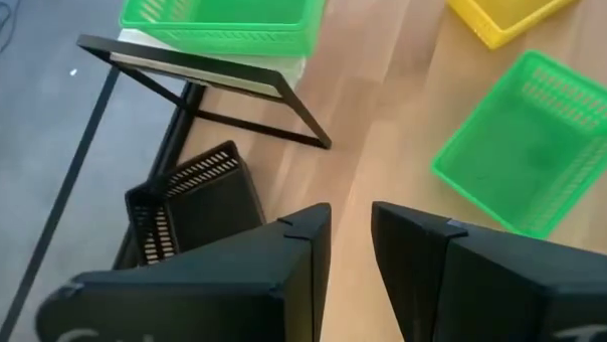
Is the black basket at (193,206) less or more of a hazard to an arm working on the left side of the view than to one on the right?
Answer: More
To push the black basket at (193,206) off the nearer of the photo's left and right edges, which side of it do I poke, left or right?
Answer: Right
